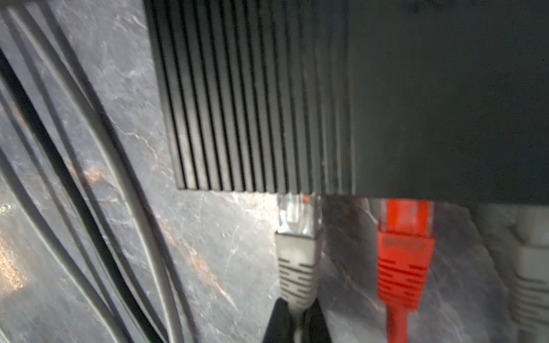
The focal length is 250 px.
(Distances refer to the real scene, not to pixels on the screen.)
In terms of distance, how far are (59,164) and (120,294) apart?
0.07 metres

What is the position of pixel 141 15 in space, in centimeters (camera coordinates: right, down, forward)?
(-5.1, -5.6, 10.1)

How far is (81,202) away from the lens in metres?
0.14

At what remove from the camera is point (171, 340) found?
0.13m

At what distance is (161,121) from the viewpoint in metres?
0.11

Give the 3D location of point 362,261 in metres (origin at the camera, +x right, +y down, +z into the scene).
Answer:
(0.031, 0.030, 0.087)

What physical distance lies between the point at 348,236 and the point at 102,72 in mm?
124

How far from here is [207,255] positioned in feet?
0.39

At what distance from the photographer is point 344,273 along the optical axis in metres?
0.09

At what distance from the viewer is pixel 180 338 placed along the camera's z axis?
0.440 ft

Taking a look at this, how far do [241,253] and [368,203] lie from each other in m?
0.06

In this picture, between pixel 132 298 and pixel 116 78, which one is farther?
pixel 132 298

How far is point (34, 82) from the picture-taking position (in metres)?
0.14

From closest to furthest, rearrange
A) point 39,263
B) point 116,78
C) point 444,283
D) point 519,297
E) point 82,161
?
point 519,297 < point 444,283 < point 116,78 < point 82,161 < point 39,263

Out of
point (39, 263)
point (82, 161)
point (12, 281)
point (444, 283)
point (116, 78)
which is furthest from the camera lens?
point (12, 281)

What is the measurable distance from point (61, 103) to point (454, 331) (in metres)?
0.20

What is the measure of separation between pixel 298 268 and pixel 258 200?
1.25 inches

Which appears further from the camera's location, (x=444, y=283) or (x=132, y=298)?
(x=132, y=298)

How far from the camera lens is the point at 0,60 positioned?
13.3 centimetres

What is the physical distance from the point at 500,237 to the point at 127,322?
0.20 m

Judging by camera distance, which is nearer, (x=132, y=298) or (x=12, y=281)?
(x=132, y=298)

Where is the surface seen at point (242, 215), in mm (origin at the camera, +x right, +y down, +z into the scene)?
(-13, 17, 105)

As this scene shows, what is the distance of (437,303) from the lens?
0.08m
